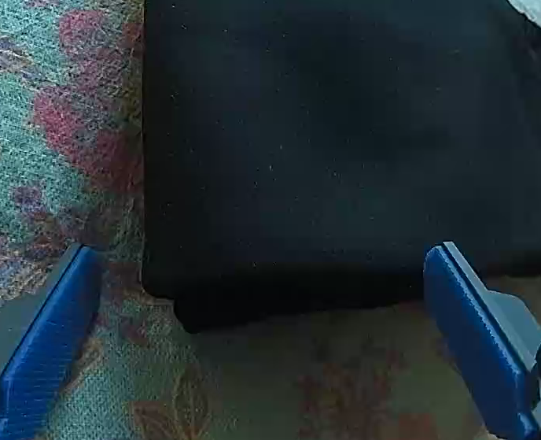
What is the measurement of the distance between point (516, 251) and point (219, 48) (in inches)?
5.36

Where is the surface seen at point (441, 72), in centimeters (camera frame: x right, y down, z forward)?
(6.7, -5.5, 17.3)

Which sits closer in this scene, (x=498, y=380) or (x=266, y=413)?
(x=498, y=380)

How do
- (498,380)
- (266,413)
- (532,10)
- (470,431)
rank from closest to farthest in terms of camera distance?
1. (498,380)
2. (266,413)
3. (470,431)
4. (532,10)

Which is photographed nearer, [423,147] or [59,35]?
[59,35]

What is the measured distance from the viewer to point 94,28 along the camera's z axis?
0.131 m

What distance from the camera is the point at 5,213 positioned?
100 mm

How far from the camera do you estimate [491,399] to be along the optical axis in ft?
0.269

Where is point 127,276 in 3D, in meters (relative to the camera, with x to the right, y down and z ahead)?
(-0.035, 0.015, 0.117)

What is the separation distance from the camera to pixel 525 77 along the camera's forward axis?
0.808ft

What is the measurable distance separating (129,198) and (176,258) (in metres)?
0.033

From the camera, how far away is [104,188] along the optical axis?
0.120m

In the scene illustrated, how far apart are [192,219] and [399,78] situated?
9.2 centimetres

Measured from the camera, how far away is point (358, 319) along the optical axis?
16.4 cm

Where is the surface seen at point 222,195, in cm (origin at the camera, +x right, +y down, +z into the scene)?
(-1.0, -0.5, 10.1)

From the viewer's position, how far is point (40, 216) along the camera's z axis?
106 millimetres

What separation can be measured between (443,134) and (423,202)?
0.113 ft

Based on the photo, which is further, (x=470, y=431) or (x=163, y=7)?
(x=470, y=431)

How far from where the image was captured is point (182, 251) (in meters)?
0.099

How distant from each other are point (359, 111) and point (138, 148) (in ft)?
0.211

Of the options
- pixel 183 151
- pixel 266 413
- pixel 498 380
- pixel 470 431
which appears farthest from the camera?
pixel 470 431

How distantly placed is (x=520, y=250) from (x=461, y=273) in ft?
0.300

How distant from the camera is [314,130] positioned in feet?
0.402
